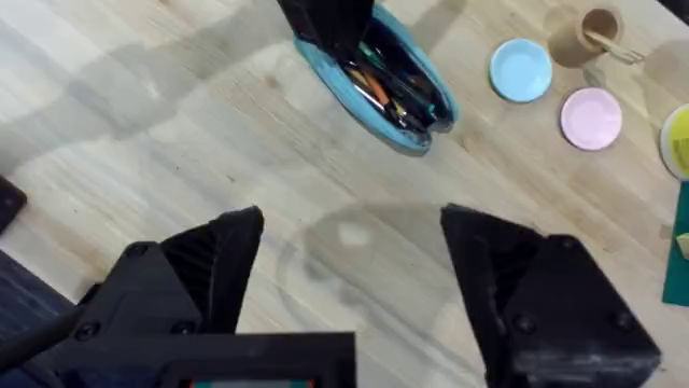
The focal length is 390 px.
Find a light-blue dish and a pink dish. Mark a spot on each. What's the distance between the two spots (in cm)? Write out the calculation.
Light-blue dish: pixel (522, 69), depth: about 50.1 cm
Pink dish: pixel (591, 116), depth: about 50.6 cm
Difference across the image: about 10.9 cm
Depth difference = 50.6 - 50.1 = 0.5 cm
Total distance = sqrt(difference across the image^2 + depth difference^2) = sqrt(10.9^2 + 0.5^2) = 10.9 cm
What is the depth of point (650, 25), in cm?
51.7
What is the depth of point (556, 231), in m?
0.512
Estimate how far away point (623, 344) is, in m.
0.099
